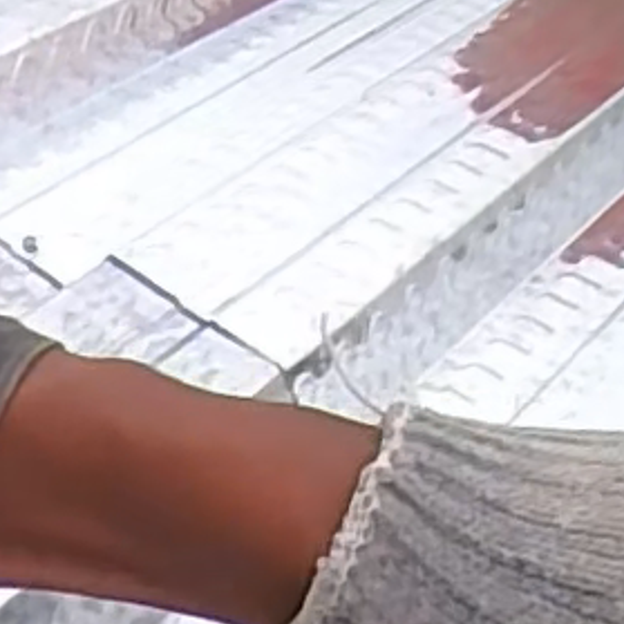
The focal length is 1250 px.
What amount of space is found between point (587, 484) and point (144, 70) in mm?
709

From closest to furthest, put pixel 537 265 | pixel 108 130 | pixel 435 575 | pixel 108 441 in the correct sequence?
pixel 435 575
pixel 108 441
pixel 537 265
pixel 108 130

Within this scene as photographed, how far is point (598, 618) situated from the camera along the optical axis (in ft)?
0.681

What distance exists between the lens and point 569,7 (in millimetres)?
905

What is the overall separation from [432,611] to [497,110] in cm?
62.0

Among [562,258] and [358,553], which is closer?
[358,553]

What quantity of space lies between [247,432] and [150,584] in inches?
1.40

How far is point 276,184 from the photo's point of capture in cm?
72.3

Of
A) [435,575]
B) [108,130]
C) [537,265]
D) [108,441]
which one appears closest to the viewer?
[435,575]

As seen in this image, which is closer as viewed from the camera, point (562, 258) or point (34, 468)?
point (34, 468)

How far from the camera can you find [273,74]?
0.897m

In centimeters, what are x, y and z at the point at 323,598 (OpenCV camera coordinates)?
(0.2, 4.8, 21.5)

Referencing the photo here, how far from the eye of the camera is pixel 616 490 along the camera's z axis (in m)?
0.220

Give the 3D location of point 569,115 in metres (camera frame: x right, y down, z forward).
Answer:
(0.166, -0.127, 0.799)

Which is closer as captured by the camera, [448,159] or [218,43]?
[448,159]

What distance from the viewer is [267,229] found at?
0.709 metres

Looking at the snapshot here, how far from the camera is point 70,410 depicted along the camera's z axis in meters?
0.235

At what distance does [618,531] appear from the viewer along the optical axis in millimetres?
214

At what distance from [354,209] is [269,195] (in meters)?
0.050

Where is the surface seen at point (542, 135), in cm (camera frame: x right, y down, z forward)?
(14.6, -11.2, 78.3)

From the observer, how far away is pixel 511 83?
0.824 m

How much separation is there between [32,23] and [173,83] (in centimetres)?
11.2
